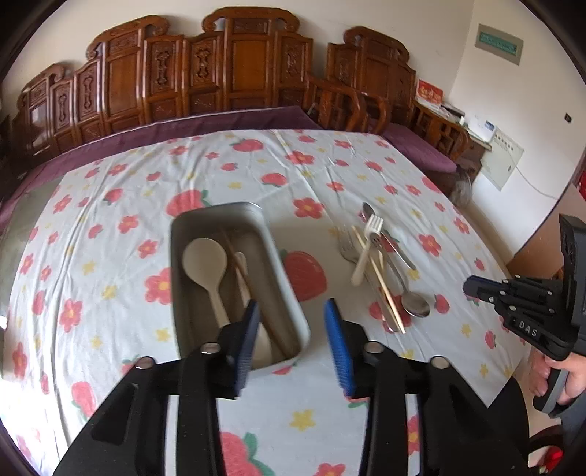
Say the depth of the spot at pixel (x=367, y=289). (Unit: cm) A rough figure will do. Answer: 30 centimetres
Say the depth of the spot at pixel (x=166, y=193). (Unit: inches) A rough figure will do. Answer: 15 inches
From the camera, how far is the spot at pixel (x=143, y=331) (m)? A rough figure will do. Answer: 0.21 metres
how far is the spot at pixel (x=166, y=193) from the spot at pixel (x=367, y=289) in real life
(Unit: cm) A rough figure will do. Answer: 38 centimetres
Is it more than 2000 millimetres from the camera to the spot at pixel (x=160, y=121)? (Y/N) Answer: N
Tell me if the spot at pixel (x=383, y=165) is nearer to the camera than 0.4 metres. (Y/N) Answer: N
